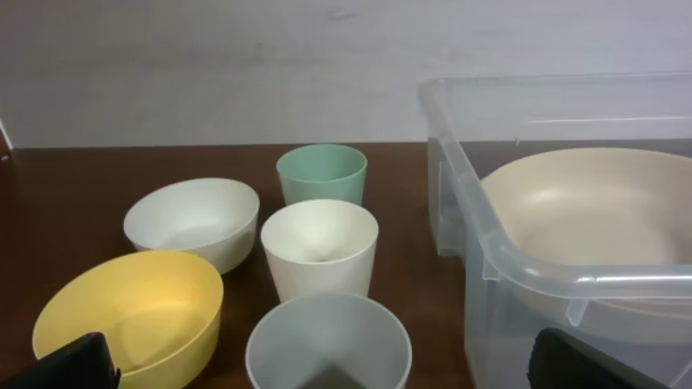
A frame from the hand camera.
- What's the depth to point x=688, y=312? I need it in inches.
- It's 7.2in away.
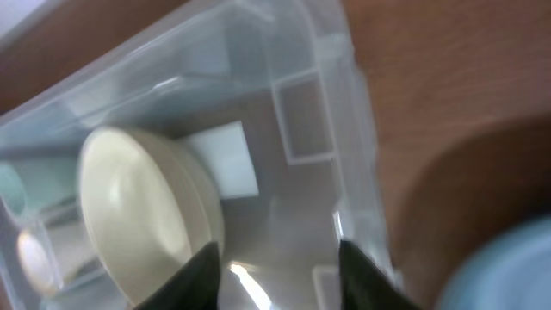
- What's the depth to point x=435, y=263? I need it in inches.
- It's 8.3in away.
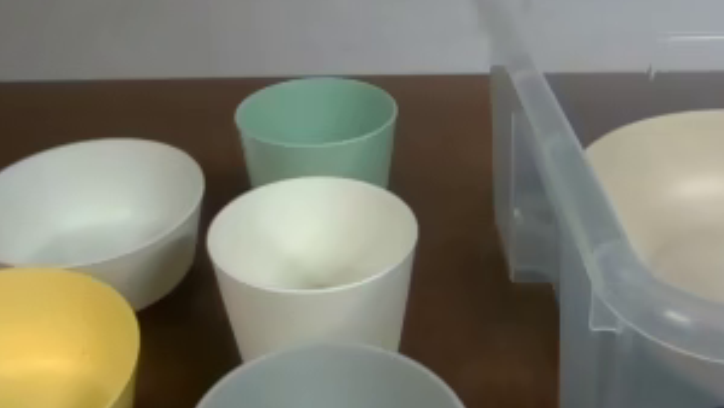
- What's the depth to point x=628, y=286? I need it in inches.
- It's 7.6in away.
